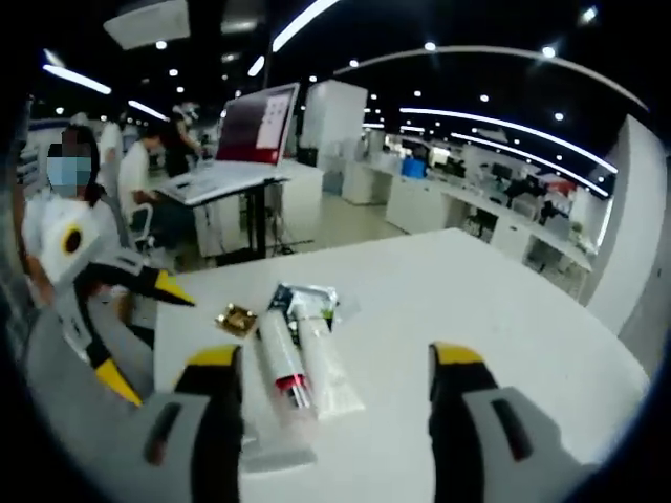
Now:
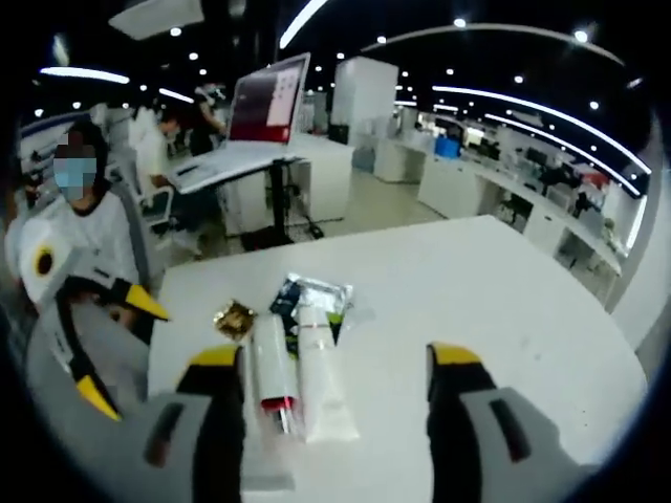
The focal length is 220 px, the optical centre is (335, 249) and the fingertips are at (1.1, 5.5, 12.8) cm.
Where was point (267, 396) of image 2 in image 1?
[281, 375]
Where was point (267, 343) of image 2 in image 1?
[274, 332]
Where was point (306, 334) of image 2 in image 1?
[305, 326]
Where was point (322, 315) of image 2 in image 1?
[316, 311]
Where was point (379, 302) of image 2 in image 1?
[366, 301]
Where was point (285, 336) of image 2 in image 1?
[288, 328]
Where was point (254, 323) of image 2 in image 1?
[257, 320]
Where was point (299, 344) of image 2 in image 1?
[300, 335]
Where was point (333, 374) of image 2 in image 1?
[334, 357]
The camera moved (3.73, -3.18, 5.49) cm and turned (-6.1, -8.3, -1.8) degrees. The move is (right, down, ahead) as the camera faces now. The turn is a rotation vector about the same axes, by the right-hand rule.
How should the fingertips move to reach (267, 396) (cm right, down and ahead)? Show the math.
Match in image 1: (281, 375)
Lens distortion: too large to triangulate
Estimated depth ≈ 18.2 cm
Right of the camera ≈ -7.0 cm
Down from the camera ≈ 15.2 cm
Offset = (right, down, depth) - fingertips = (-7.0, 15.2, 18.2) - (1.1, 5.5, 12.8) = (-8.1, 9.7, 5.4) cm
Between the fingers? no
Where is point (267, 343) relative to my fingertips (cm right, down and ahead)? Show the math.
Match in image 1: (274, 332)
Lens distortion: small
Corrected for the turn = (274, 332) rotated by (6.1, 8.3, 1.8) degrees = (307, 303)
Shift in x = 307 - 267 = 40 px
Pixels from centre = 307 - 335 = -28 px
Depth = (focal length * move right - pixels from centre * move ahead) / shift = (220 * 3.73 - (-28) * 5.49) / 40 = (820.6 - (-153.72)) / 40 = 974.32 / 40 = 24.4 cm
Right of the camera ≈ -8.4 cm
Down from the camera ≈ 11.5 cm
Offset = (right, down, depth) - fingertips = (-8.4, 11.5, 24.4) - (1.1, 5.5, 12.8) = (-9.5, 6.0, 11.6) cm
Between the fingers? no
